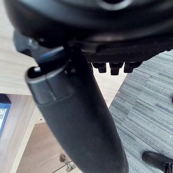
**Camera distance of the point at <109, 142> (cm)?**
6.3 centimetres

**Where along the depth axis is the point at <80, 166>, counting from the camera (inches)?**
2.5 inches

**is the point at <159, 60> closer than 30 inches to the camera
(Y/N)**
Y

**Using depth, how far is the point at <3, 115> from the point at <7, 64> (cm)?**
24.0 centimetres

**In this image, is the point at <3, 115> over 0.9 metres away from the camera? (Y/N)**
N

